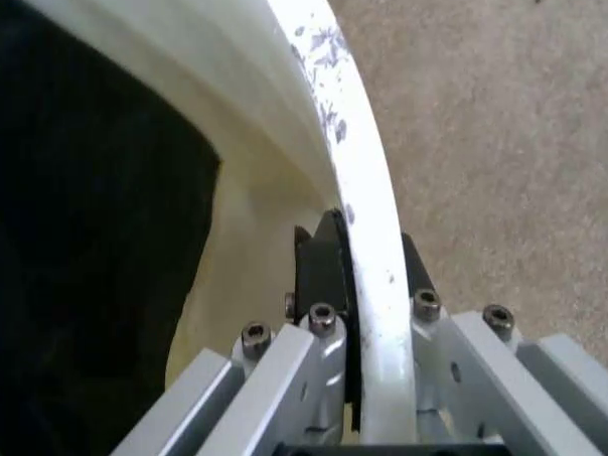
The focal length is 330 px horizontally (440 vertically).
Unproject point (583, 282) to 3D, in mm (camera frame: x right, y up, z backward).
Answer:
(273, -40, -312)

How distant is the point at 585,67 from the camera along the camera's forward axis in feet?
1.06

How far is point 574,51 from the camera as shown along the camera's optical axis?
12.84 inches

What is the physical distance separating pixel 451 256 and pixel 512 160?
0.10 m

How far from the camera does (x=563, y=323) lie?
1.034ft

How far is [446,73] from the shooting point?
365 millimetres

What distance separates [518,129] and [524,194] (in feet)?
0.17

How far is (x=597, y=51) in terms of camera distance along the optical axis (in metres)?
0.32

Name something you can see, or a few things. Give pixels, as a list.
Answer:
- garbage bag [90,236]

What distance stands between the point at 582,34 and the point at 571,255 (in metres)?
0.17

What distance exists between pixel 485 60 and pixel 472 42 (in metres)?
0.02

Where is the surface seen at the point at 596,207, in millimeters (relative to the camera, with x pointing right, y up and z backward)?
(286, 15, -313)

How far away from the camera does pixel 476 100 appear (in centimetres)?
35.3

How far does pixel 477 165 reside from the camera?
0.35 meters

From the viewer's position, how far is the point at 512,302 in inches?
12.99
